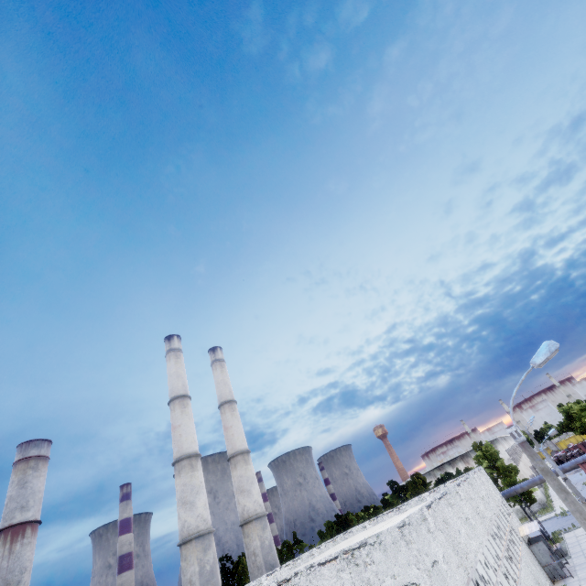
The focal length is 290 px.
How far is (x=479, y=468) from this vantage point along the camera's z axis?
28.7m

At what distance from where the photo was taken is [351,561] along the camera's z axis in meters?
11.3

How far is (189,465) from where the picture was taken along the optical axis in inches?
1072

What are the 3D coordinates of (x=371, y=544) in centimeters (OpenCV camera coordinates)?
(298, 956, 1115)

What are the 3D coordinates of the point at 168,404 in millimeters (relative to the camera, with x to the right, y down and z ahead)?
(-13451, 12061, 31766)

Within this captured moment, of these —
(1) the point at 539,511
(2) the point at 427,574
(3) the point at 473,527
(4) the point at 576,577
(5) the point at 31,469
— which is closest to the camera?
(2) the point at 427,574

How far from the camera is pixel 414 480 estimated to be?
37.6 metres

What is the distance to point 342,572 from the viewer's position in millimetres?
11375

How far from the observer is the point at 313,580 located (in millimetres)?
11875

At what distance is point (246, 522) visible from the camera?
28.7 metres

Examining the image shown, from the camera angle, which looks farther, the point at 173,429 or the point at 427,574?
the point at 173,429

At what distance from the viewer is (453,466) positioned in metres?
49.4

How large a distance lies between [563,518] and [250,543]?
37107 mm

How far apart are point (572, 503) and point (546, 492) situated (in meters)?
64.7

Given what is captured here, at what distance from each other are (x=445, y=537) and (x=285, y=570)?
20.9 m

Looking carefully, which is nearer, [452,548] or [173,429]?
[452,548]

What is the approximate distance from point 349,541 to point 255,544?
29.7ft

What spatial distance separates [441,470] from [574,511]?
53403 millimetres

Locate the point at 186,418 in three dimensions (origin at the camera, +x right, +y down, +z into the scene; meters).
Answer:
(-10.98, 12.96, 30.17)

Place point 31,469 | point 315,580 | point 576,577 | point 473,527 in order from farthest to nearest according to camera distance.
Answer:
1. point 31,469
2. point 576,577
3. point 473,527
4. point 315,580

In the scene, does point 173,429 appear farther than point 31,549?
No

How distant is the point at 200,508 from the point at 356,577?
1923 centimetres

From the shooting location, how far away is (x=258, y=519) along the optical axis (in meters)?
28.9
